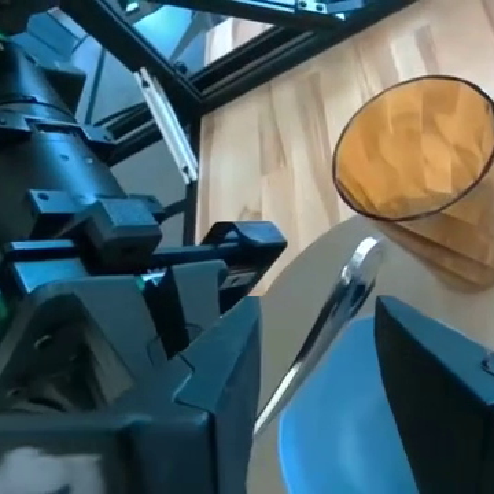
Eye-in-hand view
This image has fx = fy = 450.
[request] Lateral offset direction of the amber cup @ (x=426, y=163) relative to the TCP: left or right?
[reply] right
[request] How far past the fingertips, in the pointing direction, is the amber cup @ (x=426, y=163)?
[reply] 18.6 cm
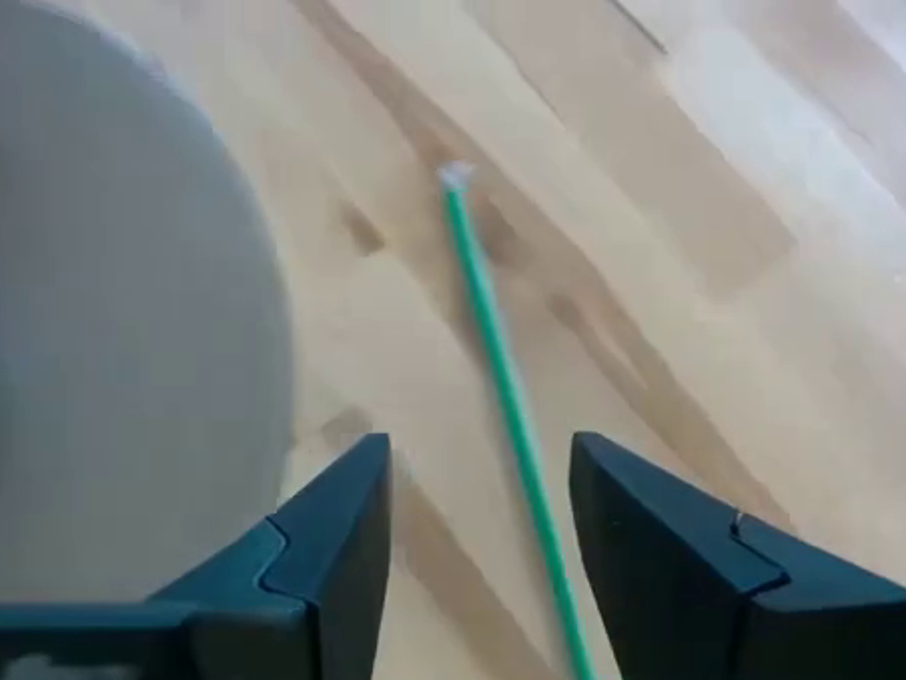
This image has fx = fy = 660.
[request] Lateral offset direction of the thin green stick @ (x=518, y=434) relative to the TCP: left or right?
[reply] right
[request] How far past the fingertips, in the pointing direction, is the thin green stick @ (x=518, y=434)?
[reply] 11.8 cm
